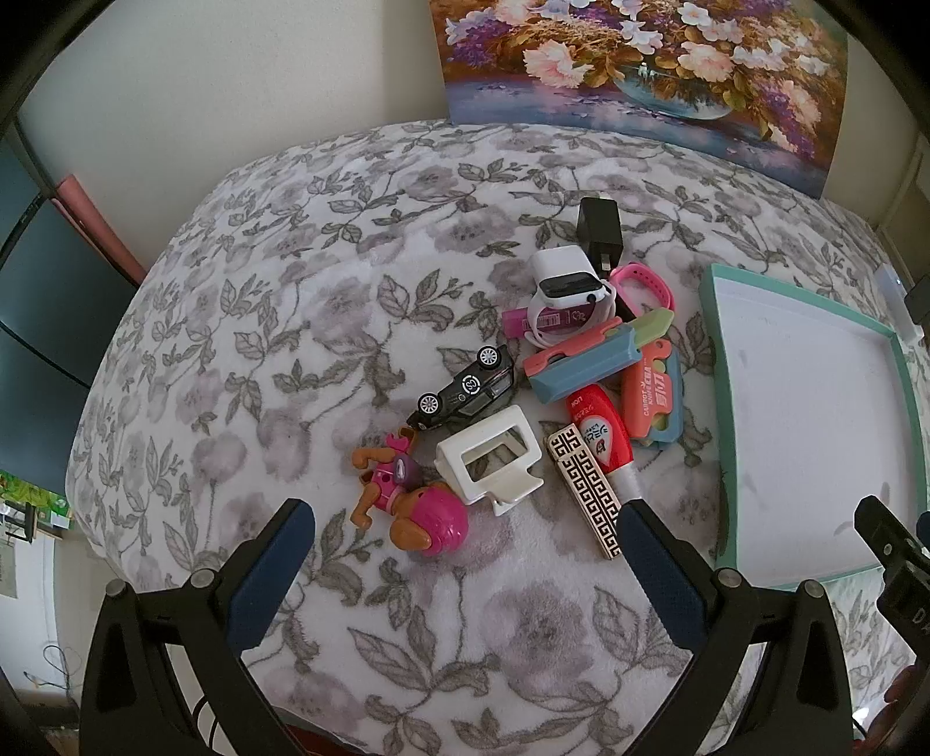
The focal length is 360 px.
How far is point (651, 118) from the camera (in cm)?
31.6
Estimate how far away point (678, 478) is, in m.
0.191
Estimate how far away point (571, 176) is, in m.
0.316
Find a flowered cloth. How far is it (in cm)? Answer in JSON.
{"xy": [340, 274], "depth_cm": 30.1}
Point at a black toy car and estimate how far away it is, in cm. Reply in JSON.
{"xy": [486, 379], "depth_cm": 20.7}
